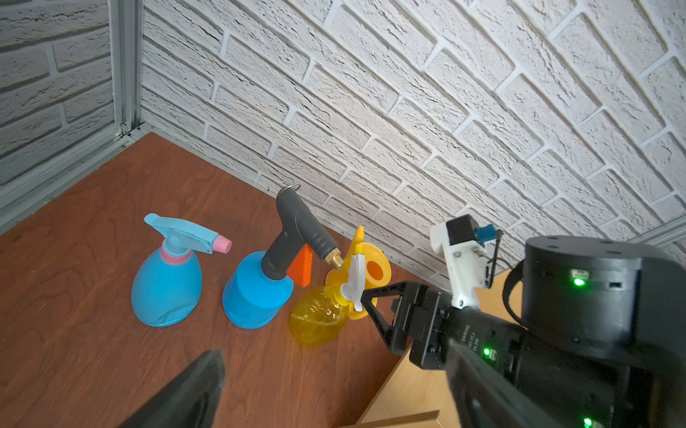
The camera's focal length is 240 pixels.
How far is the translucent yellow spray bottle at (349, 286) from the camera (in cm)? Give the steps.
Real size ≈ 22.5 cm
Opposite edges: (303, 344), (379, 249)
Size in pixels = sqrt((379 - 303)^2 + (344 - 249)^2) = 122 px
Depth = focal length * real size / size in pixels = 240 * 22.5 / 122 = 44.3 cm
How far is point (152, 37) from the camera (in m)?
0.453
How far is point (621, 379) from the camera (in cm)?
13.4
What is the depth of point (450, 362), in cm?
9.4
